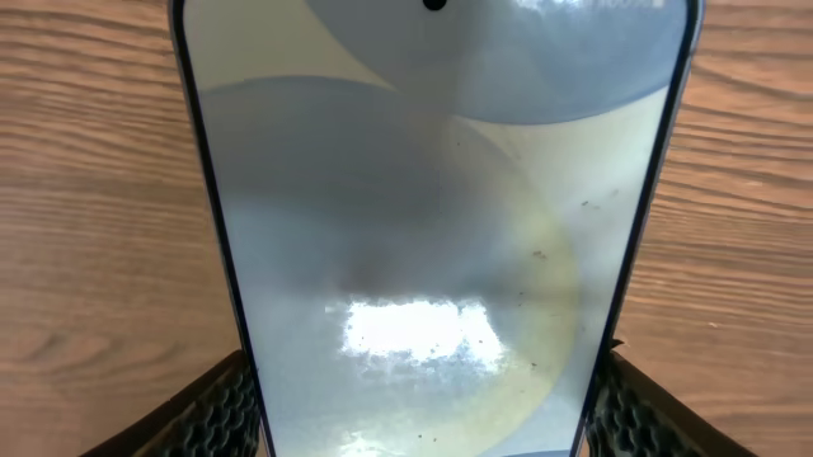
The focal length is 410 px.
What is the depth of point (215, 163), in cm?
7.2
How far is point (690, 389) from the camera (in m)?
0.226
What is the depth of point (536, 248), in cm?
7.8
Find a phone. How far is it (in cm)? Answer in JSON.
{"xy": [433, 132], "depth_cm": 7.0}
